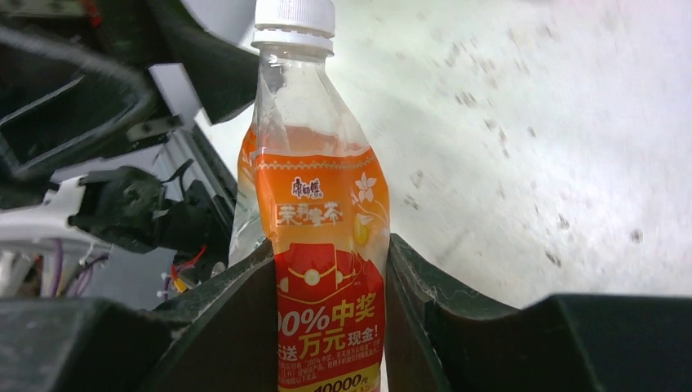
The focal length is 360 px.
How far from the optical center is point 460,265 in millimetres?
260

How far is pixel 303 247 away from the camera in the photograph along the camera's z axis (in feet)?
0.341

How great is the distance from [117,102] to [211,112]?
0.369ft

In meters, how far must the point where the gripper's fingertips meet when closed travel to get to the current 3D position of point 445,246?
0.149

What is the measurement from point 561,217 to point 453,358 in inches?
8.53

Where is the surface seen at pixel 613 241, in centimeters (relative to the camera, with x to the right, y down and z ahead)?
(16.0, 2.7, 20.8)

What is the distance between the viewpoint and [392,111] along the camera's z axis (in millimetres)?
349

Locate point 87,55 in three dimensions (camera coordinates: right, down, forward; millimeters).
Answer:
(-104, -57, 143)

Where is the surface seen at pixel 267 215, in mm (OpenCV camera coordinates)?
(-23, 6, 105)

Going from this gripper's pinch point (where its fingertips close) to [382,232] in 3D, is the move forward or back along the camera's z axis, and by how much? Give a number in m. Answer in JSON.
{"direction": "back", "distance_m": 0.026}

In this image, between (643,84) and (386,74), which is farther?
(386,74)

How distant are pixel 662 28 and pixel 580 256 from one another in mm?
158

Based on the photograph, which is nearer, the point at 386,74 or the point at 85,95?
the point at 85,95

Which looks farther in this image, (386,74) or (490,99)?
(386,74)

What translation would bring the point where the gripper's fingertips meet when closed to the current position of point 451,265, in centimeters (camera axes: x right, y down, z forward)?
(8.4, 3.4, 11.6)

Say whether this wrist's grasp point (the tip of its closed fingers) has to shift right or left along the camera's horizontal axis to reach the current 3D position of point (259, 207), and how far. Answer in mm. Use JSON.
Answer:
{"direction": "left", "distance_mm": 23}

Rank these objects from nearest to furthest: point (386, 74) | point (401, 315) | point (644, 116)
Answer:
point (401, 315) → point (644, 116) → point (386, 74)

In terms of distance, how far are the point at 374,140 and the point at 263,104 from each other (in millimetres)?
239

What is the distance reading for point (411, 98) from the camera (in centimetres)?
34.0

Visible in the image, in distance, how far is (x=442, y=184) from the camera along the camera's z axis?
29.0 cm

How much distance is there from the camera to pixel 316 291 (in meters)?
0.103

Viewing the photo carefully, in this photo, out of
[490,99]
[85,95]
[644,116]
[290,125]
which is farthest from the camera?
[490,99]

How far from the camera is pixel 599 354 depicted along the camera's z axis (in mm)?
30

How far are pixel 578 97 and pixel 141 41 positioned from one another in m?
0.301

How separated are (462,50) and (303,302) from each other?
297mm

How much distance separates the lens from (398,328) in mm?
99

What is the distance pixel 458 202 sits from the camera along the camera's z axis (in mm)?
277
